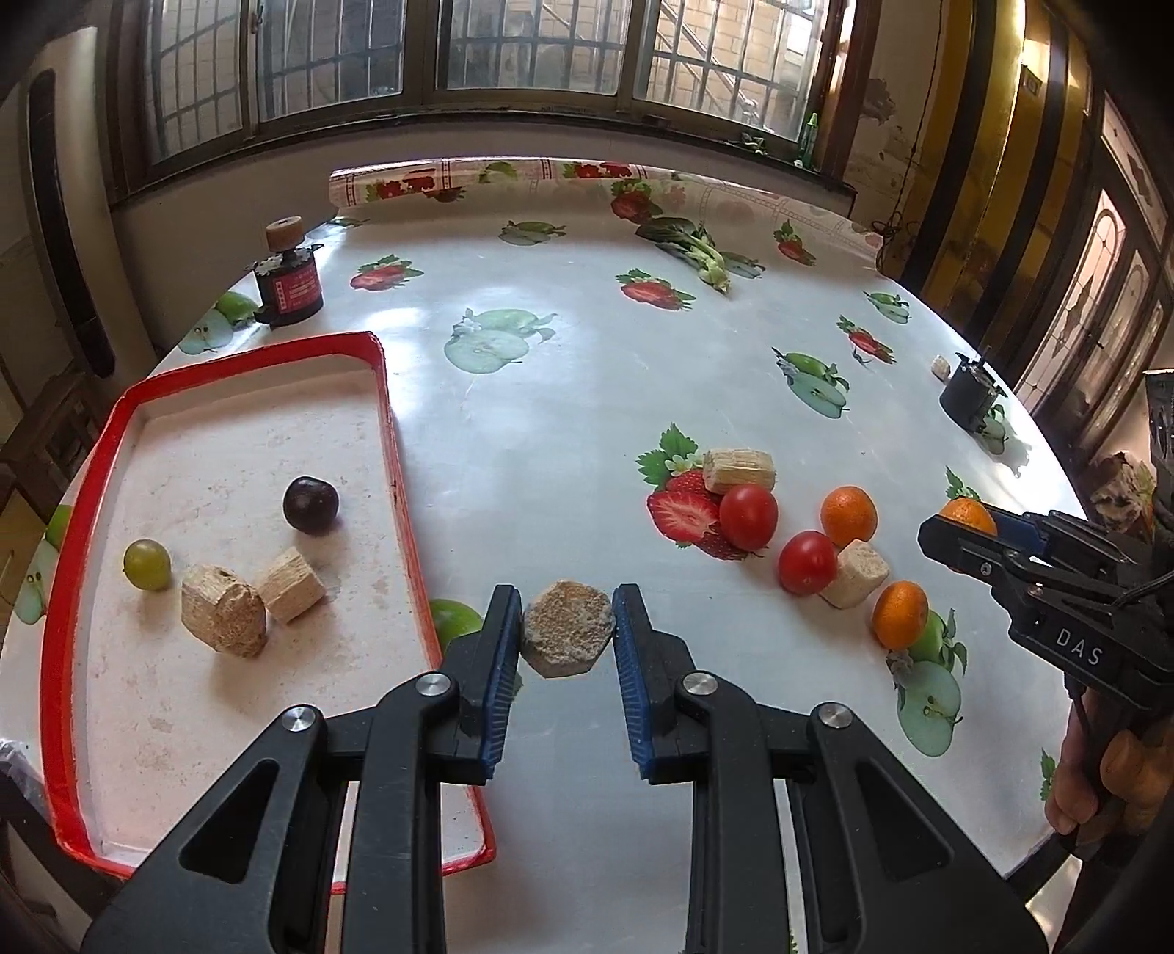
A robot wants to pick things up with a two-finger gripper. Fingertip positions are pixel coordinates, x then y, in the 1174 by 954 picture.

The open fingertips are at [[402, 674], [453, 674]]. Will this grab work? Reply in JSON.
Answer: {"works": false, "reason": "off_balance"}

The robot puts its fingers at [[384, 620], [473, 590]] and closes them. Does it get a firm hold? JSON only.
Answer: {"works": true}

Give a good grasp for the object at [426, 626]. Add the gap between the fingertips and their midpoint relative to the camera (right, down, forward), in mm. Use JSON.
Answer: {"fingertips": [[387, 545], [440, 534]], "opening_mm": 25, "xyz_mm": [-69, 27, 199]}

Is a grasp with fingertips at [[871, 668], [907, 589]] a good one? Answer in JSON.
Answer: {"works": true}

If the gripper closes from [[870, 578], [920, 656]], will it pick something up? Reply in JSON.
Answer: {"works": false, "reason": "blocked"}

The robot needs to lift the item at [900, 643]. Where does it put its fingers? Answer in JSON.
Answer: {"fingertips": [[889, 684], [898, 578]]}

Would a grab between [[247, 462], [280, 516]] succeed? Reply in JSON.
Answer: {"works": false, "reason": "finger_hits_object"}

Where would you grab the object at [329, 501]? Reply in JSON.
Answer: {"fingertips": [[271, 538], [359, 495]]}

